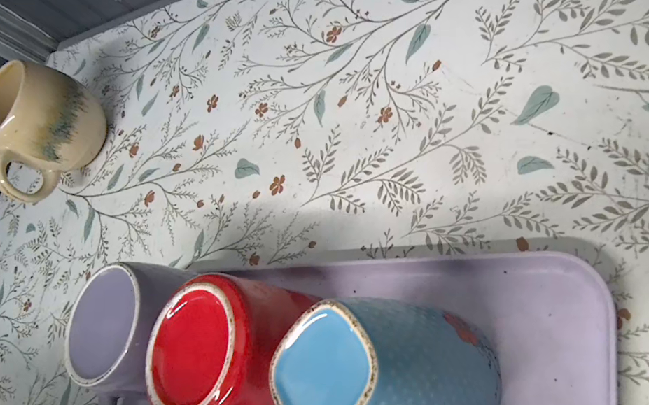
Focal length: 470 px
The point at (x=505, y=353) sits 9.4 inches from the camera.
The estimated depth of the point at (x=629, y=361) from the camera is 7.9 inches.
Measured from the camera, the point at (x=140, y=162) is 21.9 inches away.
